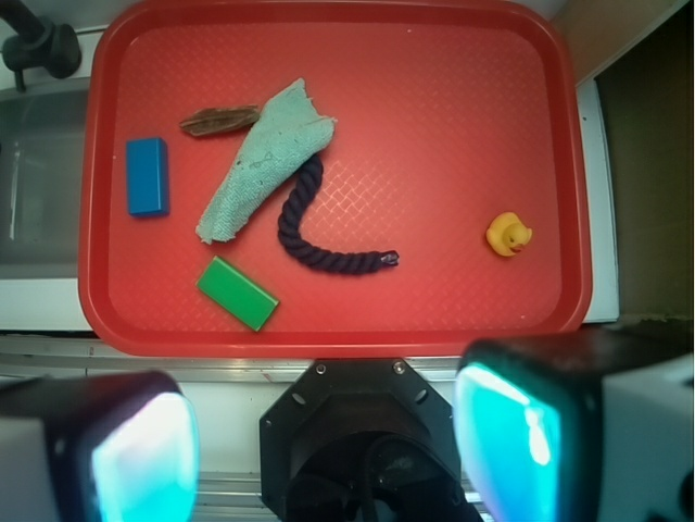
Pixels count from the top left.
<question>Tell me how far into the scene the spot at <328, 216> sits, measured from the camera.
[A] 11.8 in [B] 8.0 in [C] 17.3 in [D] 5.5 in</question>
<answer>[A]</answer>
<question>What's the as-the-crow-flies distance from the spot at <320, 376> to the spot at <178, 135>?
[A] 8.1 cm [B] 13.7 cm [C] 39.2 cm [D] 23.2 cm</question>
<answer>[D]</answer>
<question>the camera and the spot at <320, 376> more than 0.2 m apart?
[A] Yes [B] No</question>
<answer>[A]</answer>
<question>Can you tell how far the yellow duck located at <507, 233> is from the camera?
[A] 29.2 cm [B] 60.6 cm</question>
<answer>[A]</answer>
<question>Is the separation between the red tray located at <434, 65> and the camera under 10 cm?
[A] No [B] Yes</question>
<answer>[A]</answer>
